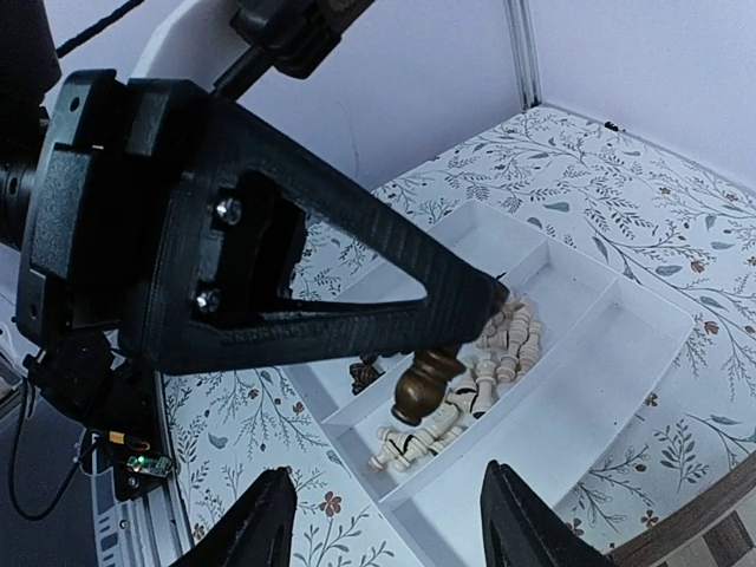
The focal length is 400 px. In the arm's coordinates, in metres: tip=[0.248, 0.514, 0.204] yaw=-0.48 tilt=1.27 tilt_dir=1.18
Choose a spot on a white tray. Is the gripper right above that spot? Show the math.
White tray: pixel (612, 336)
Where the gripper would land: (466, 560)
Gap right in the picture: about 0.146 m
Gap up in the picture: about 0.150 m
Picture right, in the arm's axes = (cos(yaw), sin(yaw)) = (cos(-0.48), sin(-0.48)) = (0.887, -0.462)
Picture up, in the arm's axes = (-sin(yaw), cos(yaw)) = (0.462, 0.887)
Move = gap right * picture right + gap up * picture up = 0.146 * (0.887, -0.462) + 0.150 * (0.462, 0.887) = (0.199, 0.066) m
New position = tip + move = (0.248, 0.514) + (0.199, 0.066) = (0.447, 0.580) m
Distance to move = sqrt(0.199^2 + 0.066^2) = 0.210 m
Lined up (within 0.02 m)? 0.210 >= 0.02, so no
